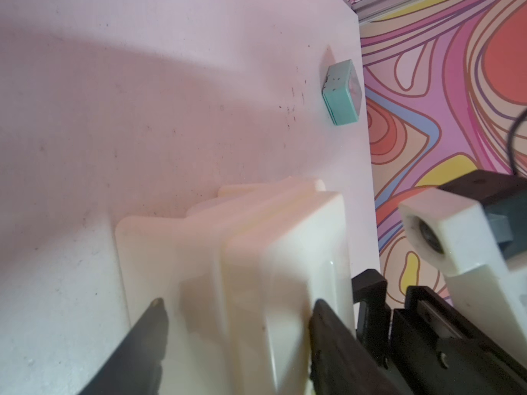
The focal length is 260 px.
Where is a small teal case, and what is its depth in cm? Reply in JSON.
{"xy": [342, 89], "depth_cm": 32.0}
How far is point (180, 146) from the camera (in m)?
0.161
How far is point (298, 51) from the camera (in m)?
0.292
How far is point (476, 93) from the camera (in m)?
0.440
